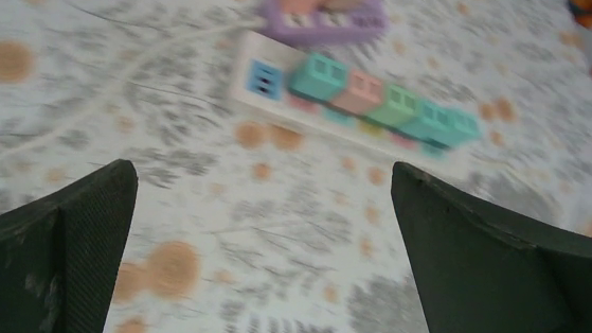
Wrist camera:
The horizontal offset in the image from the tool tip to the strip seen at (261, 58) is 2 mm to the left.
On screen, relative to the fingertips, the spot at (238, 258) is lower.
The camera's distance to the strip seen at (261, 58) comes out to 412 mm.
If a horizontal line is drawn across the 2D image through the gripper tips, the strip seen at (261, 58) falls above it.
